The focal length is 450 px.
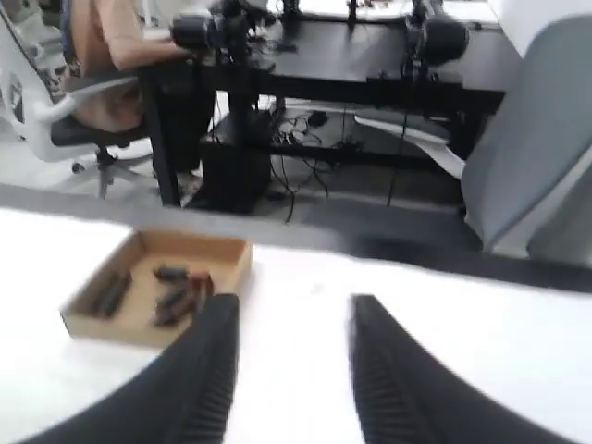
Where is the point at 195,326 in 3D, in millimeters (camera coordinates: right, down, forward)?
(-21, 26, 96)

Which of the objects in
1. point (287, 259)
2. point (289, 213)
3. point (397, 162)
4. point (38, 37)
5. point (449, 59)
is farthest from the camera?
point (38, 37)

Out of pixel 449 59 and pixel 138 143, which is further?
pixel 138 143

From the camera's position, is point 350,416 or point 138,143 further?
point 138,143

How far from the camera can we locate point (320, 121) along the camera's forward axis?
2799 mm

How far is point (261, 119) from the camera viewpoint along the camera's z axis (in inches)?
80.50

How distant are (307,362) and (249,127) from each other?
1560mm

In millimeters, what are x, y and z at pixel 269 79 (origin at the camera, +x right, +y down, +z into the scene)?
(-78, -361, 1333)

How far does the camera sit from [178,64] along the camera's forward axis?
136.5 centimetres

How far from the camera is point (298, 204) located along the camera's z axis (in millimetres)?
2038

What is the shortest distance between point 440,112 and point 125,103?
1081 millimetres

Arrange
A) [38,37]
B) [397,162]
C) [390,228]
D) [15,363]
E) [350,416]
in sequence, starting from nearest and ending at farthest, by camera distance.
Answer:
[350,416] → [15,363] → [390,228] → [397,162] → [38,37]

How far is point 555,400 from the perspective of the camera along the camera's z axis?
42.2 cm

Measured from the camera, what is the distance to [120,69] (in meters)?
1.328

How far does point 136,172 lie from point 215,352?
2.123 m

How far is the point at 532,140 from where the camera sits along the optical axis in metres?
0.836

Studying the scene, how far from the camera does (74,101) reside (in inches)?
58.01

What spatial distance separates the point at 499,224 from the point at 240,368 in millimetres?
573

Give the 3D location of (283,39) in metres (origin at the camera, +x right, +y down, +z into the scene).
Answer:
(-0.047, -0.607, 1.697)

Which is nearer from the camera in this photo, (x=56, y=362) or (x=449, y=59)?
(x=56, y=362)

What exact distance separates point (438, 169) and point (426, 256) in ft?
5.829

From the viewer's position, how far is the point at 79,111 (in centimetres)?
156.3

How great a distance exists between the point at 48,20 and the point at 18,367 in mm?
3266
